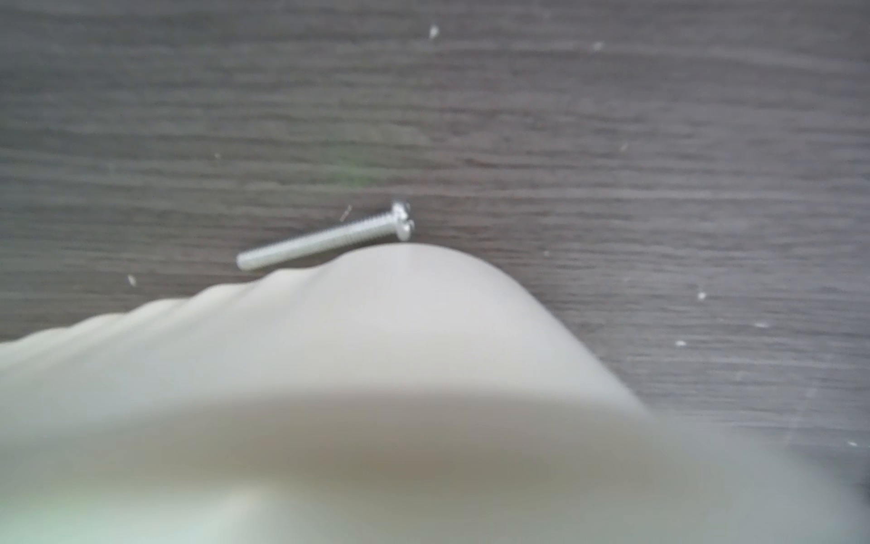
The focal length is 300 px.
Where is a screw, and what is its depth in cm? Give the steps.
Pixel: (388, 223)
Opposite edges: (256, 247), (409, 218)
Size in pixels = √((409 - 256)² + (247 - 218)²) = 156 px
Actual size ≈ 4.0 cm
Depth = focal length · actual size / size in pixels = 300 · 4.0 / 156 = 7.7 cm
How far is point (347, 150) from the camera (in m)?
0.069
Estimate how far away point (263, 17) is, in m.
0.060
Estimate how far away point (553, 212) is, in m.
0.074
